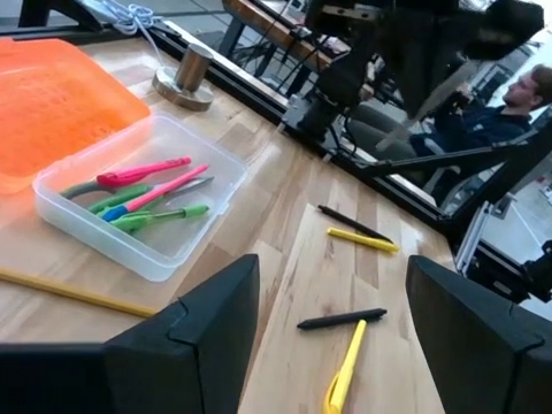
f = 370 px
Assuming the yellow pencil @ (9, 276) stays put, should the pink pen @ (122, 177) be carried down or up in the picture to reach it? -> down
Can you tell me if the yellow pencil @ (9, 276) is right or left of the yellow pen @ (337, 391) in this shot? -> left
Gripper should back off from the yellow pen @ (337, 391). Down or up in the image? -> up
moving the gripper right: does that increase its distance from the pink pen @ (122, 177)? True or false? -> True.
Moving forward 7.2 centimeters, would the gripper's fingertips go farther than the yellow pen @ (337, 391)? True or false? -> False.
